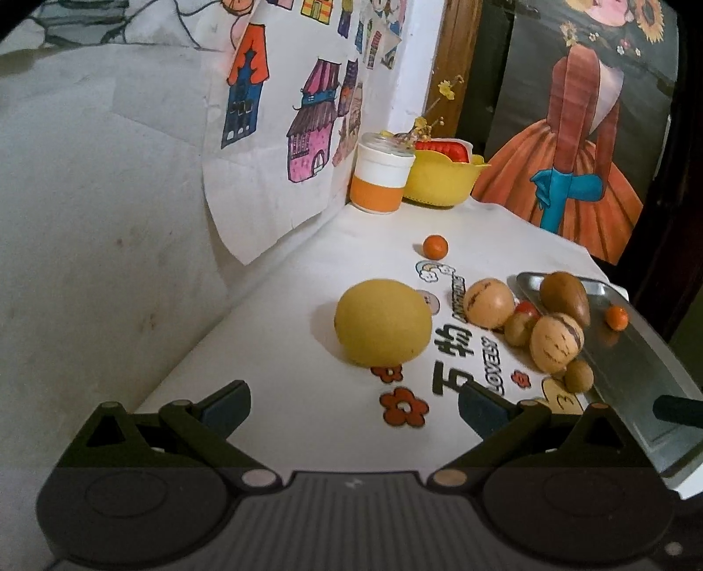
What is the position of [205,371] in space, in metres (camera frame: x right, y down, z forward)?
(-0.090, 0.040, 0.178)

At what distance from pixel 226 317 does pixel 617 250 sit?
117.5 cm

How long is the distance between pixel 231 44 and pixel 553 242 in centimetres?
63.8

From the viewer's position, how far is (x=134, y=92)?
0.291ft

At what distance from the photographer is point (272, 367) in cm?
19.4

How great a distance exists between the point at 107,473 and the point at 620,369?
1.279ft

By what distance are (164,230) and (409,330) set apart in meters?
0.15

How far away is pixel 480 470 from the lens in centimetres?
6.1

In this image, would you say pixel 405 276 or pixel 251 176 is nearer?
pixel 251 176

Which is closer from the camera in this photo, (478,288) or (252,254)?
(252,254)

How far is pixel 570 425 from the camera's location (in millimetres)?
78

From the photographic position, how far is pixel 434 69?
1.766 ft

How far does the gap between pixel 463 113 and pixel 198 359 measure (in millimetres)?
891

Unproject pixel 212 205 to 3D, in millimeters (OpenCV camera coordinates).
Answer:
(-82, -58, 169)

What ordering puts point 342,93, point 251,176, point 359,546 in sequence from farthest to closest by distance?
1. point 342,93
2. point 251,176
3. point 359,546

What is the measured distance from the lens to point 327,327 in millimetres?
236

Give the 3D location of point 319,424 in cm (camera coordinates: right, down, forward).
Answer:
(-2.0, 6.5, 16.9)

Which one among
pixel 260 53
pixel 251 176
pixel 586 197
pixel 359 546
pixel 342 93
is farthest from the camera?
pixel 586 197

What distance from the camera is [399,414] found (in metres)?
0.18

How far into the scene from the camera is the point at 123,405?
137 millimetres

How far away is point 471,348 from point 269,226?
0.18 metres

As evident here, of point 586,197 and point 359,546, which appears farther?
point 586,197

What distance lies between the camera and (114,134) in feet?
0.29
